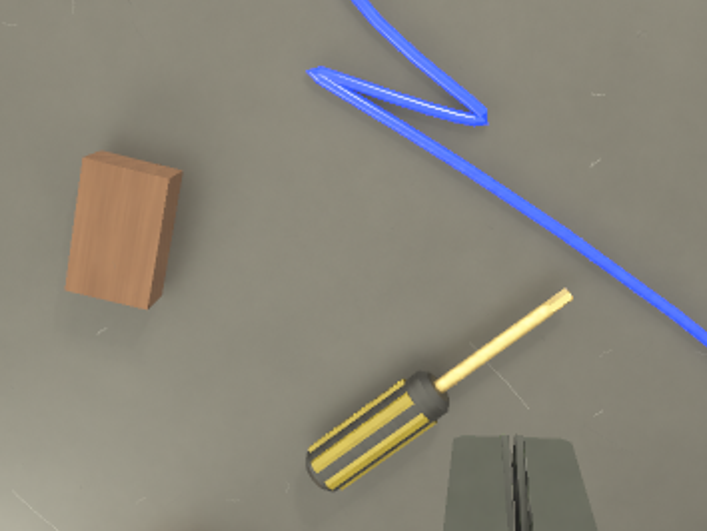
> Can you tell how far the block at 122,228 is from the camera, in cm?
Depth: 35.7 cm.
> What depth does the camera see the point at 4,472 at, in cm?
The point at 4,472 sits about 41.4 cm away.
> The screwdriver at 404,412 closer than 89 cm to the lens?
yes
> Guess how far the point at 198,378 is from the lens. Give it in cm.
Looks like 39.3 cm.
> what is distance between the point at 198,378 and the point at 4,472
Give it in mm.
Roughly 103 mm in a straight line.
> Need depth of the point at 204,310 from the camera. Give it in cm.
38.4 cm or so.
